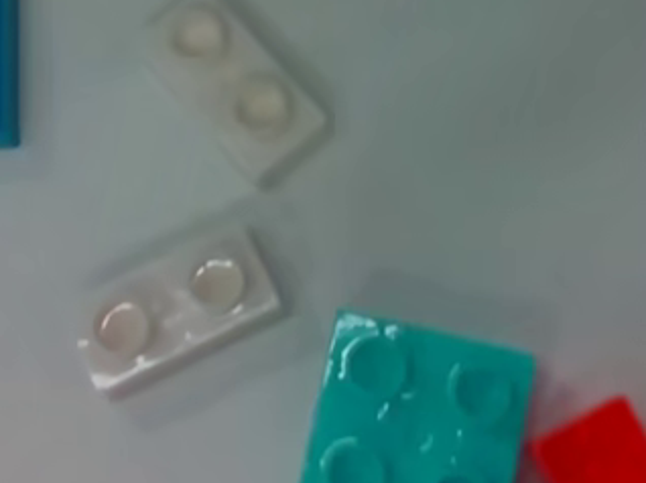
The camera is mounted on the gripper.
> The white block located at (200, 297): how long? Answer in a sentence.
End to end, the white block located at (200, 297) spans about 1.2 inches.
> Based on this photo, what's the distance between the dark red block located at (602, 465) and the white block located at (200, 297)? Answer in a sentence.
distance from the dark red block located at (602, 465) to the white block located at (200, 297) is roughly 2.5 inches
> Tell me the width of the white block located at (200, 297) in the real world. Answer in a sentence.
The estimated width of the white block located at (200, 297) is 0.6 inches.
